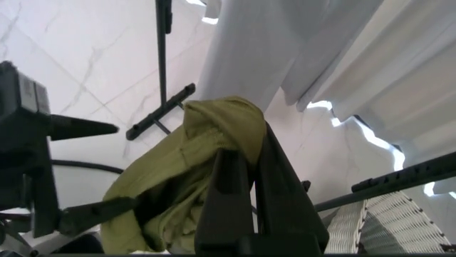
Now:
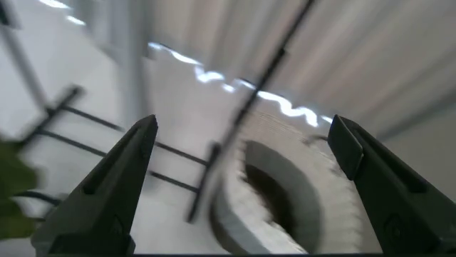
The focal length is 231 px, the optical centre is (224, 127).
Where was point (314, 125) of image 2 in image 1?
[429, 195]
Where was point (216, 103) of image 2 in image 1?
[318, 137]
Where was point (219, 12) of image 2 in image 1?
[360, 42]
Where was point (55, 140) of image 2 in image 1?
[162, 133]
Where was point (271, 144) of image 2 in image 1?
[385, 221]
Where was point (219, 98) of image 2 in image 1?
[322, 132]
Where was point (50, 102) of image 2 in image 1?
[168, 97]
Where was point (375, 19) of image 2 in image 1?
out of view
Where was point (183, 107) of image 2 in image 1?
[283, 131]
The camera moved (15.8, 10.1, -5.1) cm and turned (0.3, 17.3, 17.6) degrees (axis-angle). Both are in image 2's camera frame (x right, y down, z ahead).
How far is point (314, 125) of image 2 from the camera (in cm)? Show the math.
In image 1: (429, 195)
Lens distortion: too large to triangulate
Depth by eye ≈ 152.7 cm
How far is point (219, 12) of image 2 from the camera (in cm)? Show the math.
In image 1: (360, 42)
Lens distortion: small
Corrected for the turn = (360, 42) rotated by (-0.3, -17.3, -17.6) degrees = (252, 28)
Disparity in x = 252 − 219 = 33 px
Pixels from centre = 252 − 224 = 28 px
Depth = (focal length × move right − pixels from centre × move ahead) ÷ disparity = (231 × 15.8 − 28 × (-5.1)) ÷ 33 = (3649.8 − (-142.8)) ÷ 33 = 3792.6 ÷ 33 = 114.9 cm
